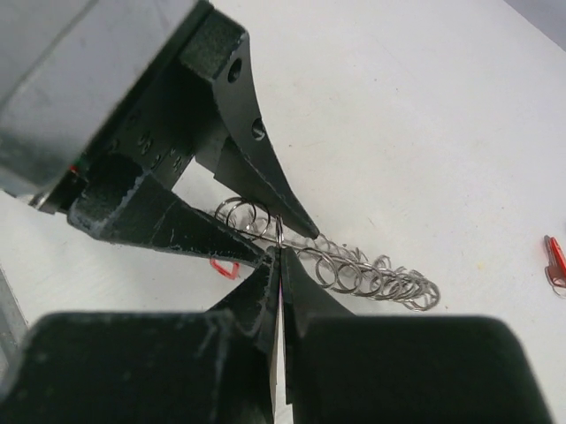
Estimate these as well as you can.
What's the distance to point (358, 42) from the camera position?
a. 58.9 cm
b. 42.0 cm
b. 42.0 cm
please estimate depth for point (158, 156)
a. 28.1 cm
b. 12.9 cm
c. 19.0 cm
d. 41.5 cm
b. 12.9 cm
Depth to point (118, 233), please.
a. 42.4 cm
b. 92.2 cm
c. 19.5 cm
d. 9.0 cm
d. 9.0 cm
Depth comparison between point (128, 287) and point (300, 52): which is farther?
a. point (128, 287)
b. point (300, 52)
b. point (300, 52)
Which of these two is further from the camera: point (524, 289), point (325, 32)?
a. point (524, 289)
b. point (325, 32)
b. point (325, 32)
